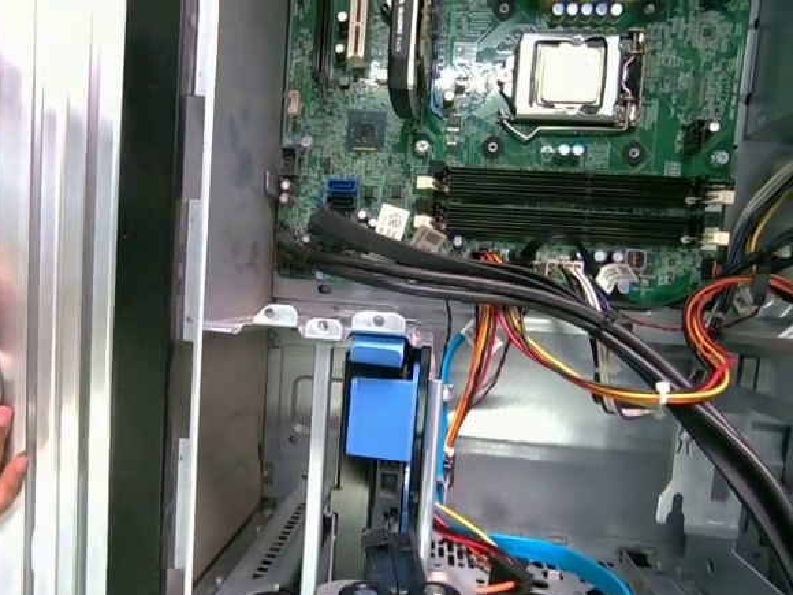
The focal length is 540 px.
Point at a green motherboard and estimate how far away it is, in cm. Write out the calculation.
Location: (345, 133)
Endpoints: (285, 119), (736, 119)
Apparent span = 736 - 285 = 451 px
True span ~ 24.5 cm
Distance = focal length * true span / apparent span = 540 * 24.5 / 451 = 29.3 cm
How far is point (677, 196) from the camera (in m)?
0.282
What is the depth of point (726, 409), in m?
0.269
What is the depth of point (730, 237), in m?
0.284
